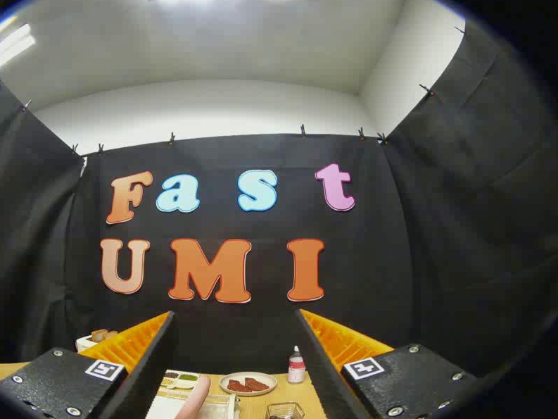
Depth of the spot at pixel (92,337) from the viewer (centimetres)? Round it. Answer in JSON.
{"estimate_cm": 44}

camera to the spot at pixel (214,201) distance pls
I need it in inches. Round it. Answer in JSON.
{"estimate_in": 39}

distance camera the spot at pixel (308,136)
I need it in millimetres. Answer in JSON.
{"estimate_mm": 1254}

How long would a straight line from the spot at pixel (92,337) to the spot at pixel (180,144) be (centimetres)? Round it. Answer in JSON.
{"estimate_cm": 114}

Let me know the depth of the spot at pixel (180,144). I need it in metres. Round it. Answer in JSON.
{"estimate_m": 1.15}

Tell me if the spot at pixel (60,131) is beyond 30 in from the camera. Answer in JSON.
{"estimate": true}

